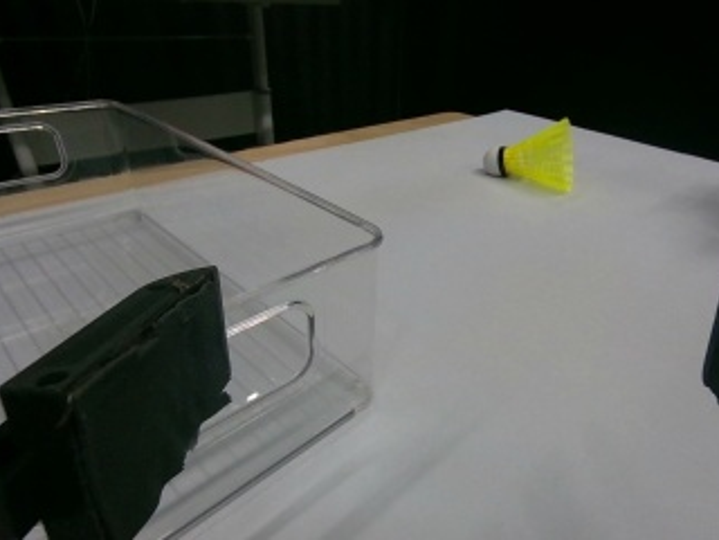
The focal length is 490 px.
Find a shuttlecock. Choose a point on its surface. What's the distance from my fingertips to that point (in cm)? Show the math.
Where the fingertips would meet: at (461, 302), depth ≈ 11.4 cm
Shuttlecock: at (533, 160), depth ≈ 44.4 cm
Ahead = object depth - fingertip depth = 44.4 - 11.4 = 33.0 cm
Right of the fingertips ≈ 9.3 cm
Down from the fingertips ≈ -10.7 cm
Total distance = sqrt(ahead^2 + right^2 + down^2) = sqrt(33.0^2 + 9.3^2 + (-10.7)^2) = 35.9 cm
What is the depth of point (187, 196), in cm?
28.0
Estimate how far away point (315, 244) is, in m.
0.200
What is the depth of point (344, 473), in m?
0.178
